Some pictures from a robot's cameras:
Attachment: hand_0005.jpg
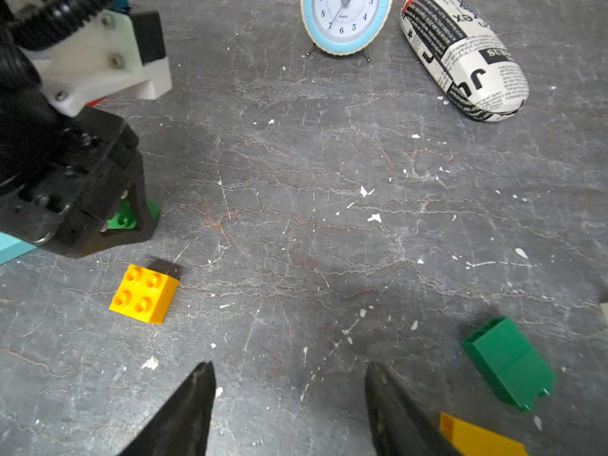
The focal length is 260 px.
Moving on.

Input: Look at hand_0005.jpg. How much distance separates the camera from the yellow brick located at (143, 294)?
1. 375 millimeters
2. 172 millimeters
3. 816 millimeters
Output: 2. 172 millimeters
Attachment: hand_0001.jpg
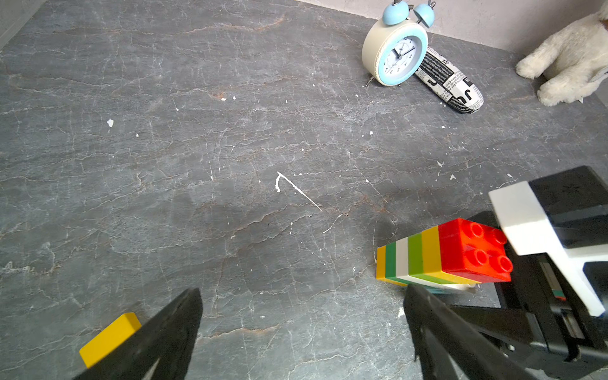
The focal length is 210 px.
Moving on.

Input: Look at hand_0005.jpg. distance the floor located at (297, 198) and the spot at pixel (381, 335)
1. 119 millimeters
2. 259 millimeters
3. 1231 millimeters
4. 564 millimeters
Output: 1. 119 millimeters
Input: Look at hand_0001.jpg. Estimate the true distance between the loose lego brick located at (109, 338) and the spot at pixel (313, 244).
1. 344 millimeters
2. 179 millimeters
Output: 2. 179 millimeters
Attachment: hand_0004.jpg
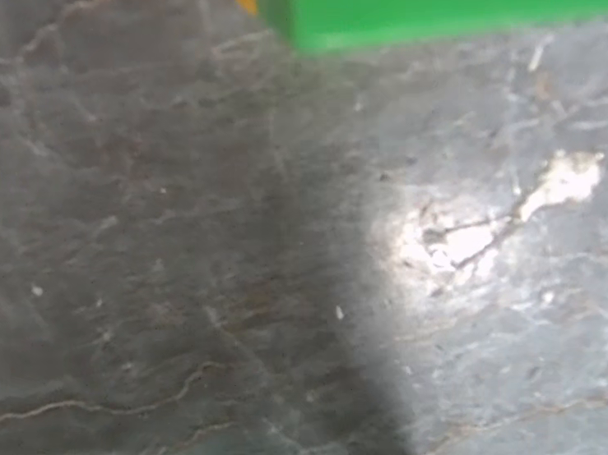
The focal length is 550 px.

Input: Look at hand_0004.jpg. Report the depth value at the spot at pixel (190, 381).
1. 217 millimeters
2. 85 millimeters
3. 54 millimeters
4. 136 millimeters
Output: 2. 85 millimeters
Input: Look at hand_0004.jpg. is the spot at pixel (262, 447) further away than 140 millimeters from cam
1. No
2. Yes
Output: 1. No
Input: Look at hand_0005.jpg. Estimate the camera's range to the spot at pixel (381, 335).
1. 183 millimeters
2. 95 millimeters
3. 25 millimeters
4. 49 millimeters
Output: 1. 183 millimeters
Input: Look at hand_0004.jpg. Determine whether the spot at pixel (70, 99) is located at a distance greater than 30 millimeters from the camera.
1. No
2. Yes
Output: 2. Yes
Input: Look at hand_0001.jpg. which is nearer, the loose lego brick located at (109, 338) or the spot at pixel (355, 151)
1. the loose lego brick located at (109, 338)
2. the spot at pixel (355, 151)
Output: 1. the loose lego brick located at (109, 338)
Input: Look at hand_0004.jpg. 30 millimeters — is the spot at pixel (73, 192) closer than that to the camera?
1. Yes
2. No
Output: 2. No
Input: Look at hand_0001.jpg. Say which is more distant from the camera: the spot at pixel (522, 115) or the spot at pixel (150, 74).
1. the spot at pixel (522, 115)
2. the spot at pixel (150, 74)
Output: 1. the spot at pixel (522, 115)
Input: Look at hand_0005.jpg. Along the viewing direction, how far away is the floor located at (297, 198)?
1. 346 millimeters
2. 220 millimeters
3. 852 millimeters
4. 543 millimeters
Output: 2. 220 millimeters
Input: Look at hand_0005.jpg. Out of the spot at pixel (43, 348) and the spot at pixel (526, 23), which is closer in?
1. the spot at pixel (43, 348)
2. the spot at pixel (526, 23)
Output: 1. the spot at pixel (43, 348)
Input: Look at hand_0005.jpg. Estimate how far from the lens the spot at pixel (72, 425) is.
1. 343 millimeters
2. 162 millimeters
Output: 2. 162 millimeters
